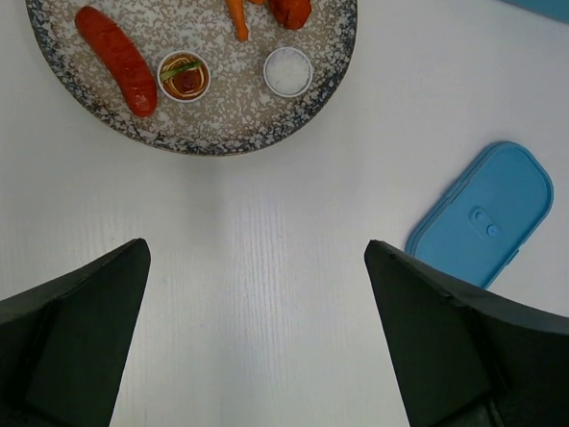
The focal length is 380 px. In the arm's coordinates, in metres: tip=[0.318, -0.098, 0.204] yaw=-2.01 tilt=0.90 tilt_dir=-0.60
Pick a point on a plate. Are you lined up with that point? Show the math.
Plate: pixel (244, 113)
Spot straight below the gripper: (218, 227)
Offset right in the image: about 0.021 m
Offset up in the image: about 0.101 m
Image right, in the arm's axes = (cos(yaw), sin(yaw)) = (cos(-2.01), sin(-2.01)) = (-0.425, -0.905)
Image up, in the arm's axes = (-sin(yaw), cos(yaw)) = (0.905, -0.425)
Move = offset right * image right + offset up * image up = 0.021 * (-0.425, -0.905) + 0.101 * (0.905, -0.425) = (0.082, -0.062) m
Goal = tip + move = (0.318, -0.098) + (0.082, -0.062) = (0.400, -0.160) m
Length of the move = sqrt(0.082^2 + (-0.062)^2) = 0.103 m
Lined up (within 0.02 m)? 0.103 >= 0.02, so no
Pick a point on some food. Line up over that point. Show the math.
Food: pixel (116, 60)
Spot straight below the gripper: (218, 227)
Offset right in the image: about -0.084 m
Offset up in the image: about 0.131 m
Image right, in the arm's axes = (cos(yaw), sin(yaw)) = (cos(-2.01), sin(-2.01)) = (-0.425, -0.905)
Image up, in the arm's axes = (-sin(yaw), cos(yaw)) = (0.905, -0.425)
Move = offset right * image right + offset up * image up = -0.084 * (-0.425, -0.905) + 0.131 * (0.905, -0.425) = (0.154, 0.020) m
Goal = tip + move = (0.318, -0.098) + (0.154, 0.020) = (0.472, -0.078) m
Length of the move = sqrt(0.154^2 + 0.020^2) = 0.155 m
Already lined up (within 0.02 m)? 0.155 >= 0.02, so no
